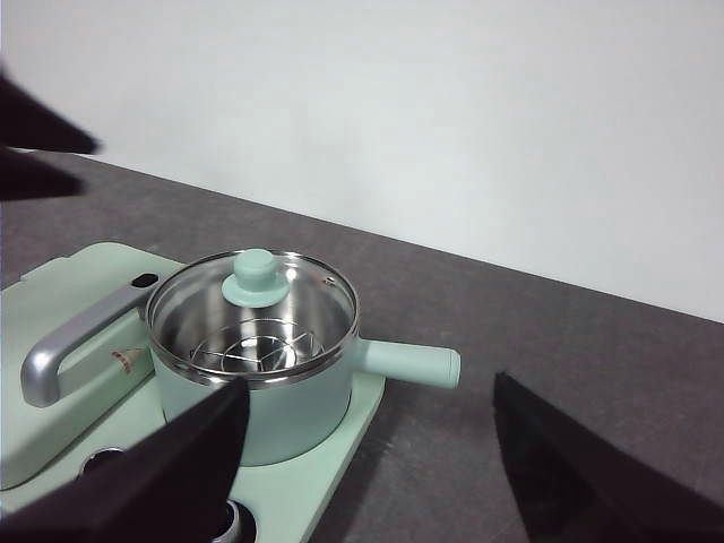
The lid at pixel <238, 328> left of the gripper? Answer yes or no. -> Yes
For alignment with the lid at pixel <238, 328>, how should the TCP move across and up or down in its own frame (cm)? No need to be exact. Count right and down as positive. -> [-11, 13]
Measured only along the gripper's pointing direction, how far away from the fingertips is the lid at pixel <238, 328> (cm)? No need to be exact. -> 28
